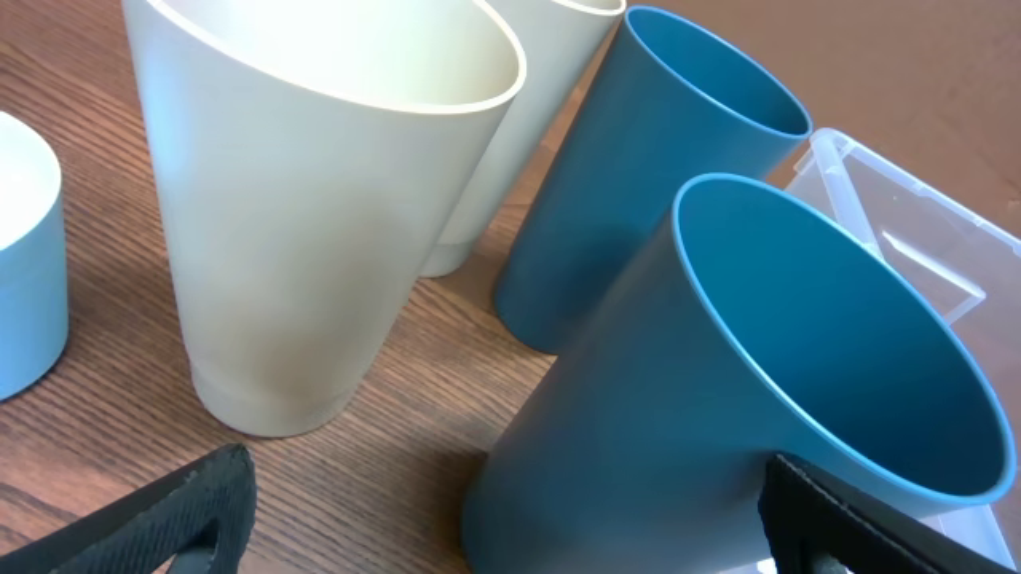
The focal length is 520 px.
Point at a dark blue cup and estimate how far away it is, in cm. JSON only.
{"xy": [689, 114], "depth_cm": 18.9}
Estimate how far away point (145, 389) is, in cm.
20.2
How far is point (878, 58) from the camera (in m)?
0.480
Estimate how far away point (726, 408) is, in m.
0.096
